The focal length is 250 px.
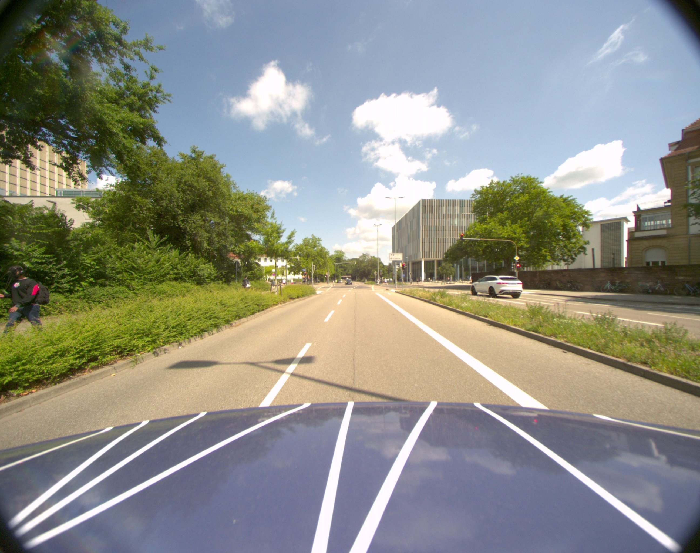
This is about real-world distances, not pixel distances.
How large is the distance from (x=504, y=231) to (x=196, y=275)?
3197 cm

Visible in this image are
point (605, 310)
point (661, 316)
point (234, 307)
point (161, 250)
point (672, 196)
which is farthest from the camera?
point (672, 196)

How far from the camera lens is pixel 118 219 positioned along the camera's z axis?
17984 millimetres

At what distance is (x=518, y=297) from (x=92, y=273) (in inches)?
941

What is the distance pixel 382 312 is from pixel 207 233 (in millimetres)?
16624

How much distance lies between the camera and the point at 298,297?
18.6 m

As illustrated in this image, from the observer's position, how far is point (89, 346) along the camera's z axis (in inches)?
162

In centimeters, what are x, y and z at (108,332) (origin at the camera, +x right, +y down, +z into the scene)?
(-438, 96, 443)

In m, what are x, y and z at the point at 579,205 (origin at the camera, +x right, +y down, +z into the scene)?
(27.82, -8.94, 30.03)

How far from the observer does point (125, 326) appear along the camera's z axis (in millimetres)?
5245

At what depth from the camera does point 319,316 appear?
10.9m

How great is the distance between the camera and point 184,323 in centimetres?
610

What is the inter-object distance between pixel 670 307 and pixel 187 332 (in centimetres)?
2360

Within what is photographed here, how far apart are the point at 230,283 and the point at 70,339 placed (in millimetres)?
19435

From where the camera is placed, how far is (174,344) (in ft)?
19.1

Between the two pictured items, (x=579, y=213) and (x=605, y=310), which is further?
(x=579, y=213)

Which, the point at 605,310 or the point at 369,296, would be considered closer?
the point at 605,310

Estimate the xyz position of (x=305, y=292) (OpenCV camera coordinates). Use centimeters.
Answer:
(-374, 110, 1983)

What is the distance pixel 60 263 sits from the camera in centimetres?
929

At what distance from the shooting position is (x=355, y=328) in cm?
813

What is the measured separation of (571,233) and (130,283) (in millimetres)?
41557

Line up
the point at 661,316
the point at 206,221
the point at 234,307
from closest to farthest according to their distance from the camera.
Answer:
the point at 234,307, the point at 661,316, the point at 206,221

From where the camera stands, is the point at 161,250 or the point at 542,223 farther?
the point at 542,223
